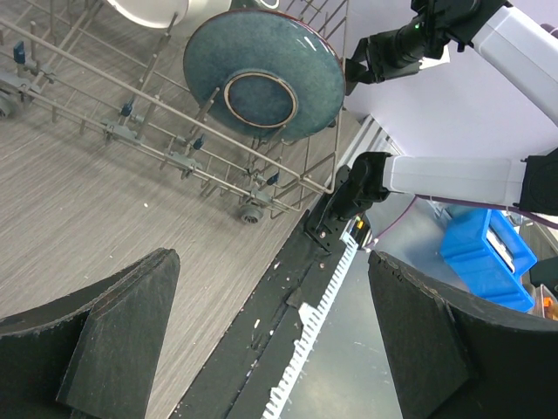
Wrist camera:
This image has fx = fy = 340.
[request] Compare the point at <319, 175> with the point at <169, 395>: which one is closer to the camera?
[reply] point at <169, 395>
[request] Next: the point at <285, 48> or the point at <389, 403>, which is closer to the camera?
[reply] point at <285, 48>
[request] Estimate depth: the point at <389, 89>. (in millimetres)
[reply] 781
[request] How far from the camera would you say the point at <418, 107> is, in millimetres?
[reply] 779
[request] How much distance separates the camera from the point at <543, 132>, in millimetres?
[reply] 698
